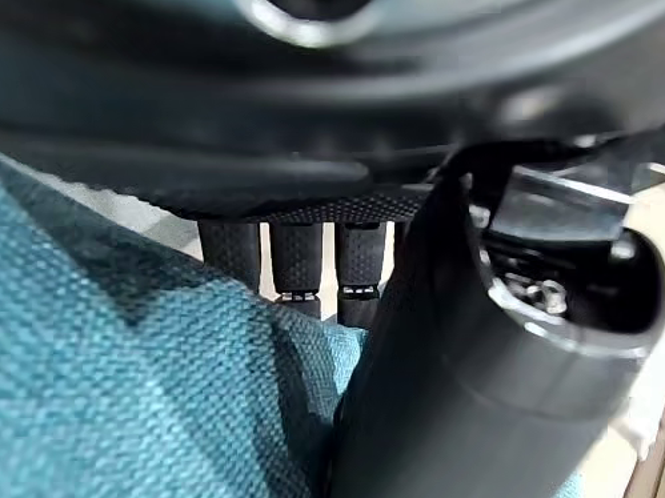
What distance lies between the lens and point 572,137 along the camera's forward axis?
63 millimetres

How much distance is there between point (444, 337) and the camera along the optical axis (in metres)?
0.061

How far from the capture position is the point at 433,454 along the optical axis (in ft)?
0.235

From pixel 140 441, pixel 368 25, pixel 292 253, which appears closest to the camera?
pixel 368 25

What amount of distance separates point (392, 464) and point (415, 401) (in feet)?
0.054

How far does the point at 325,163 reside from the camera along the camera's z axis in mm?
66

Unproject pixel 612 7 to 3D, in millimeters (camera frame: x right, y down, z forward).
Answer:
(35, -30, 50)

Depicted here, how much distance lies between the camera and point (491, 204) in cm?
6.7

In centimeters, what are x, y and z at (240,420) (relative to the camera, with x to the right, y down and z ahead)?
(-1.8, 3.4, 8.0)

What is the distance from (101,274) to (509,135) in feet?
0.248

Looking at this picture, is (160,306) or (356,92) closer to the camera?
(356,92)

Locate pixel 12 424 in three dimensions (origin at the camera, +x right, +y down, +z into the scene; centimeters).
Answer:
(-4.9, 2.7, 6.3)

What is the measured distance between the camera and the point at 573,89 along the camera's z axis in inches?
2.19

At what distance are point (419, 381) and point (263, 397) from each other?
0.033 metres

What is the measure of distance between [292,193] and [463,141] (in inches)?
1.23

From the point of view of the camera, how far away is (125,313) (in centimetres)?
7.7

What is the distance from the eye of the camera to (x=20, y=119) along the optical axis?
0.063m

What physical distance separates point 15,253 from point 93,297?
15mm

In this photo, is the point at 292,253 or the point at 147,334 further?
the point at 292,253

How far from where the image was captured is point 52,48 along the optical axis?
5.6 centimetres

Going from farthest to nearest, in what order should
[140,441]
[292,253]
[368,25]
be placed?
1. [292,253]
2. [140,441]
3. [368,25]

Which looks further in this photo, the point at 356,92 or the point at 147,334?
the point at 147,334
